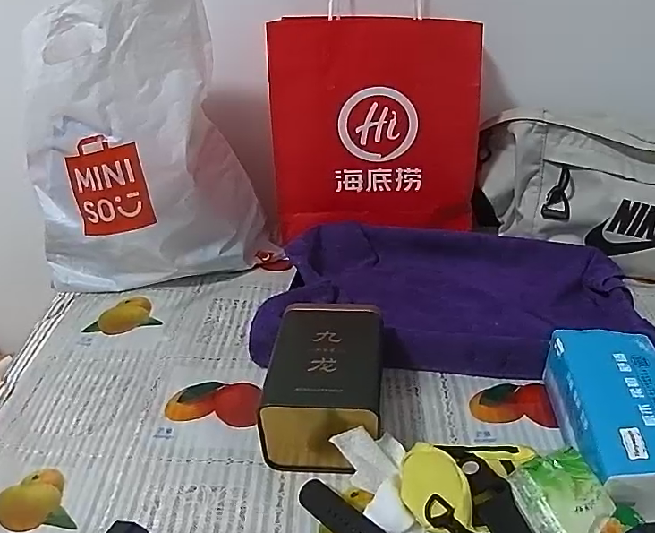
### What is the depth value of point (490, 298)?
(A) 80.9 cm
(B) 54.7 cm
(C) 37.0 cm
B

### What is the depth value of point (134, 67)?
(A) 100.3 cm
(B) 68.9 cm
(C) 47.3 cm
C

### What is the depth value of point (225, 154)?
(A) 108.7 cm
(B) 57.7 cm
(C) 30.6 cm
B

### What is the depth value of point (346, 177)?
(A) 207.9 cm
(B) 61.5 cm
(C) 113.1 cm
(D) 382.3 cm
B

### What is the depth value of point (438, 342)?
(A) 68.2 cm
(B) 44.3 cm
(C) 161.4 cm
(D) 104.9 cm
B

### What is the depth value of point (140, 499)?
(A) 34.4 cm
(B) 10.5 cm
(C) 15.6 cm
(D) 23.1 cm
A

